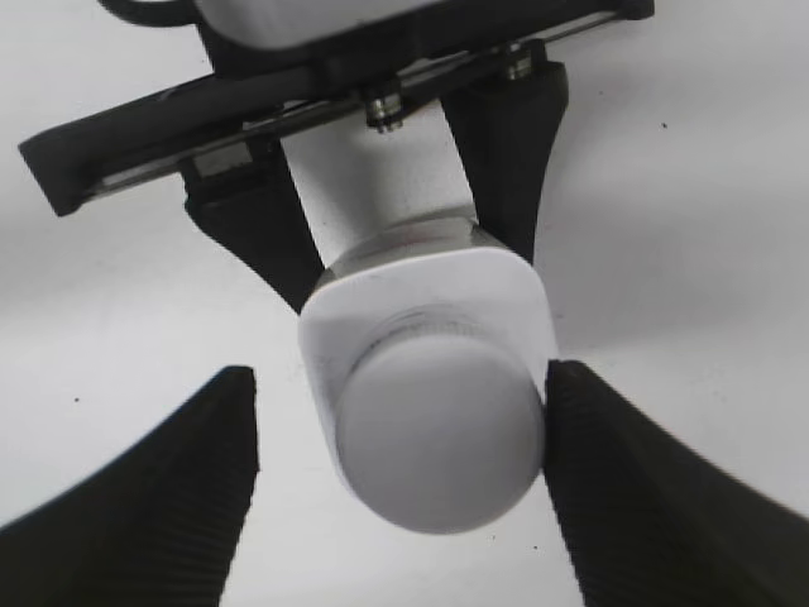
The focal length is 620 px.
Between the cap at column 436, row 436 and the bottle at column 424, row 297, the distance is 0.034 metres.
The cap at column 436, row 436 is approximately 0.037 metres in width.
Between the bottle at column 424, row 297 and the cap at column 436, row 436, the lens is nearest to the cap.
